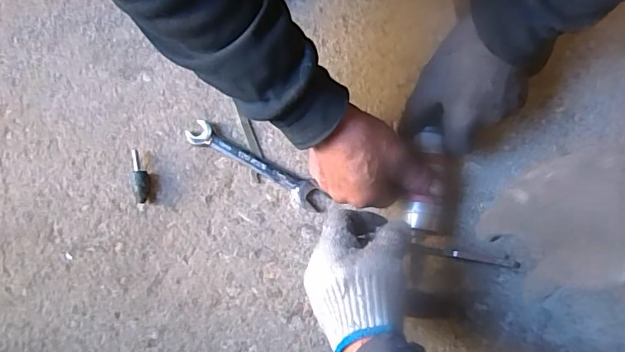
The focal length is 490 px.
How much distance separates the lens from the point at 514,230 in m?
0.39

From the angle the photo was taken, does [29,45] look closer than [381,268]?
No

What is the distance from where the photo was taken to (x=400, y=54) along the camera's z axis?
550 millimetres

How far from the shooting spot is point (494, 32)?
1.341 ft

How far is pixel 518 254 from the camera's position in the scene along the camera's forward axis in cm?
50.5

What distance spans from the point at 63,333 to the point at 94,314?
0.111 feet

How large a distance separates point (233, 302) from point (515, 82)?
0.34m

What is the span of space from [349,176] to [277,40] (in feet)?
0.44

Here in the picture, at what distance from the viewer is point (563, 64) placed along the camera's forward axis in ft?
1.81

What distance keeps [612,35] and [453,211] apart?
28.5cm

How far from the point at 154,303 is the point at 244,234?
0.373 feet

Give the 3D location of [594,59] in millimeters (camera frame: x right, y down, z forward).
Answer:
(322, -133, 555)

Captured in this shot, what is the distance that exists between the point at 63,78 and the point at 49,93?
22 mm

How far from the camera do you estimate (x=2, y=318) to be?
0.49 metres

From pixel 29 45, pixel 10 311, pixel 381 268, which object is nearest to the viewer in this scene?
pixel 381 268

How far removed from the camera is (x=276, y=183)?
51.7 cm

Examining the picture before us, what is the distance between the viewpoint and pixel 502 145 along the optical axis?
1.737 ft

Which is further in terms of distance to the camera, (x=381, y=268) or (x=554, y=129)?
(x=554, y=129)

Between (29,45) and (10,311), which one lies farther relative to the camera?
(29,45)

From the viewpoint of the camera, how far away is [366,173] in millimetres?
424

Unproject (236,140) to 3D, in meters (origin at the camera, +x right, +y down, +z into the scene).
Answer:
(-0.082, -0.038, 0.526)

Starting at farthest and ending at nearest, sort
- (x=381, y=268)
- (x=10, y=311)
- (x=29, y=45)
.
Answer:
1. (x=29, y=45)
2. (x=10, y=311)
3. (x=381, y=268)

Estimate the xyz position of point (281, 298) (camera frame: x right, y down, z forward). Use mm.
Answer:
(-31, 124, 491)
